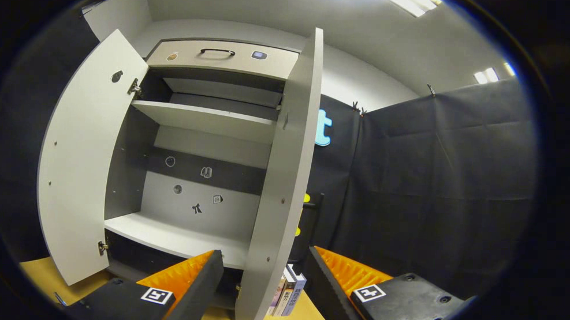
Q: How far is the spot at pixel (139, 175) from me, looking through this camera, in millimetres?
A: It's about 563 mm away.
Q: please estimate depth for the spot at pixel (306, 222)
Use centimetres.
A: It's roughly 103.8 cm from the lens.
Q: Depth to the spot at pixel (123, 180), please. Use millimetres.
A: The camera is 448 mm from the spot at pixel (123, 180).
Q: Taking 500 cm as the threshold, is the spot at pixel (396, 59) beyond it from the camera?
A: no
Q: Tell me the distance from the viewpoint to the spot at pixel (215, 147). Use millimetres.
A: About 720 mm from the camera.
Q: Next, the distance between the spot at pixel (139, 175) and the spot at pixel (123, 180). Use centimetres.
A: approx 11.9 cm
